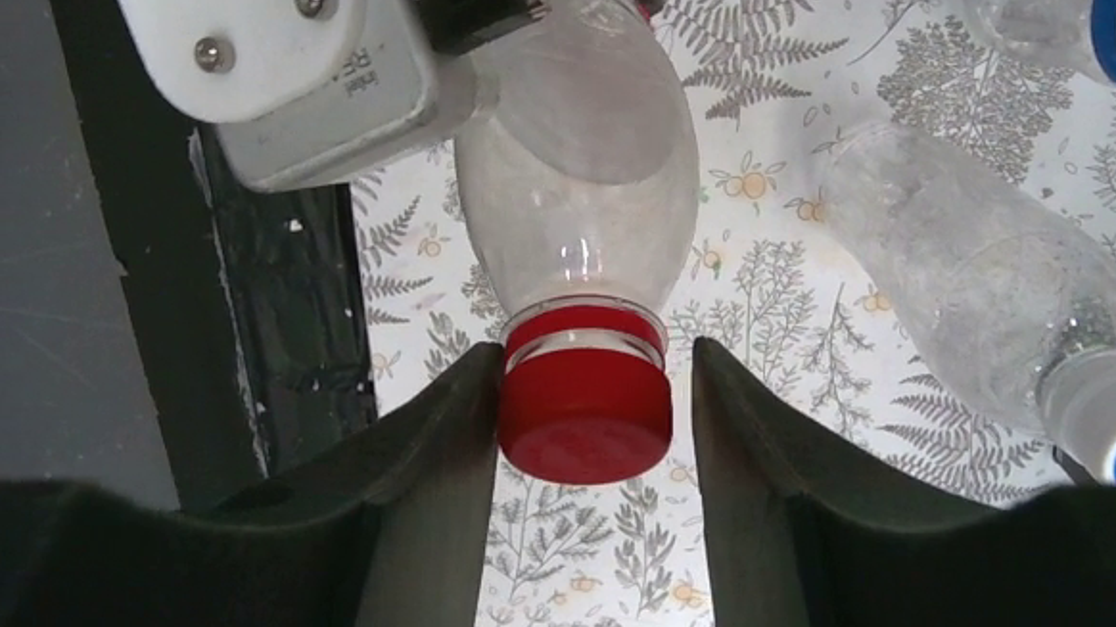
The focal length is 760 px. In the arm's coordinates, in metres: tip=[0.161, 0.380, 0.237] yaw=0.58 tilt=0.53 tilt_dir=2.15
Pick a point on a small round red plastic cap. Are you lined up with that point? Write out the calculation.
Small round red plastic cap: at (585, 417)
Going straight down, the gripper lands at: (597, 354)
Offset right in the picture ~ -0.003 m
Offset up in the picture ~ 0.002 m
Picture right, in the arm's axes = (cos(yaw), sin(yaw)) = (cos(0.58), sin(0.58)) = (0.836, 0.548)
Picture up, in the arm's axes = (-sin(yaw), cos(yaw)) = (-0.548, 0.836)
Move = offset right * picture right + offset up * picture up = -0.003 * (0.836, 0.548) + 0.002 * (-0.548, 0.836) = (-0.004, 0.000) m
Target = tip + move = (0.161, 0.380) + (-0.004, 0.000) = (0.157, 0.380) m
Length of the move = sqrt((-0.004)**2 + 0.000**2) = 0.004 m
Lined up (within 0.02 m)? 0.004 < 0.02, so yes
